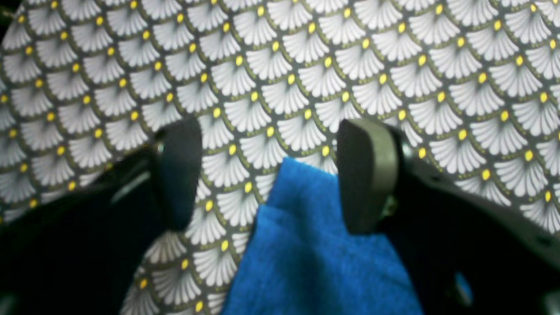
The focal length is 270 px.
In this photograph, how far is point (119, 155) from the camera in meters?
0.187

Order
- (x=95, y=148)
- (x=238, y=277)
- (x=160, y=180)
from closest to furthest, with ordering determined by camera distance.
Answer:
1. (x=160, y=180)
2. (x=238, y=277)
3. (x=95, y=148)

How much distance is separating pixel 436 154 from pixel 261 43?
0.139 meters

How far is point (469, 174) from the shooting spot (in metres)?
0.173

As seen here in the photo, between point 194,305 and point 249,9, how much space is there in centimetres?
20.5

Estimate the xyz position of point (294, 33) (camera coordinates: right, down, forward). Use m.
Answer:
(0.010, -0.089, 0.193)

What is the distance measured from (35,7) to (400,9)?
0.278 meters

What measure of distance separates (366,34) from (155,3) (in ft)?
0.519

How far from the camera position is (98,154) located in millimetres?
188

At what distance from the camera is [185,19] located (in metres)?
0.199

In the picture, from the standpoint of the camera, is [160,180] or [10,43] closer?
[160,180]

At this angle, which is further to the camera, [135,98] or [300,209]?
[135,98]

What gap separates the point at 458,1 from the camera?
7.42 inches

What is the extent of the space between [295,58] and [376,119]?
70 millimetres

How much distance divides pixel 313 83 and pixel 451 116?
0.302 feet

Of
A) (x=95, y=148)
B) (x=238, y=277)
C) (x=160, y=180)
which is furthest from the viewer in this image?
(x=95, y=148)

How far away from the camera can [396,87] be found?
184mm

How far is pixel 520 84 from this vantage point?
178 mm

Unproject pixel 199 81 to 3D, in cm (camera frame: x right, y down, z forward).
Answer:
(-5.7, -5.4, 18.9)

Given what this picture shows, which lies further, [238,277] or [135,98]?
[135,98]

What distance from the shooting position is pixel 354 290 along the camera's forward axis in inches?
6.38

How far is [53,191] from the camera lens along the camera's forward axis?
18.5cm

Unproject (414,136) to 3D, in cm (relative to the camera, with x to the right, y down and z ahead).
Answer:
(8.7, -1.3, 17.9)
